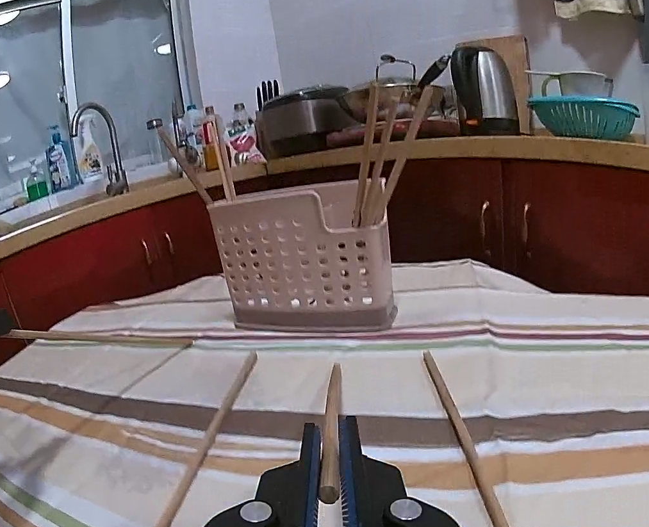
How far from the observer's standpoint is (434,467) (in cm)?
20.1

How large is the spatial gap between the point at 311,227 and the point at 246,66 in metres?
1.630

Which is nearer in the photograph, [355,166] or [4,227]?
[355,166]

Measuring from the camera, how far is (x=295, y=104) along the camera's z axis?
117.6 cm

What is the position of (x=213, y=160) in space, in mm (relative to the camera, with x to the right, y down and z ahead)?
(-415, -401, 1416)

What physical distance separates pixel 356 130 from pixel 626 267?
74.1cm

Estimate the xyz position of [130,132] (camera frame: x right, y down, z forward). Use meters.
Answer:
(-0.832, -0.605, 1.506)

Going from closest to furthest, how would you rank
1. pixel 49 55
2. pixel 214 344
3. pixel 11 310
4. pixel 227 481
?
pixel 227 481, pixel 214 344, pixel 11 310, pixel 49 55

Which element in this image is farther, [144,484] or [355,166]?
[355,166]

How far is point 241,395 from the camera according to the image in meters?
0.307

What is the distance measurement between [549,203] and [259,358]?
541 mm

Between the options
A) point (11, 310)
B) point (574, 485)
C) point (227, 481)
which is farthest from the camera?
point (11, 310)

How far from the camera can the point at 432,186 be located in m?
0.758

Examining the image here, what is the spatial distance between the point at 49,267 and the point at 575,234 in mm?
1065

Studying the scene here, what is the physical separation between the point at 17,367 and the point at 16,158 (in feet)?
4.108

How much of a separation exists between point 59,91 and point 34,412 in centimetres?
152.8

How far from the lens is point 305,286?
0.393 m

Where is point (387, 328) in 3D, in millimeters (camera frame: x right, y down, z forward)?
(63, 64, 384)

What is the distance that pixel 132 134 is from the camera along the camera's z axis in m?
1.516

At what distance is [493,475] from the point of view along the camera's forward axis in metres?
0.182

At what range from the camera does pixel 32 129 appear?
122.3 centimetres

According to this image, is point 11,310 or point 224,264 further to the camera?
point 11,310

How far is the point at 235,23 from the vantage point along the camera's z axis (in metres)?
1.599
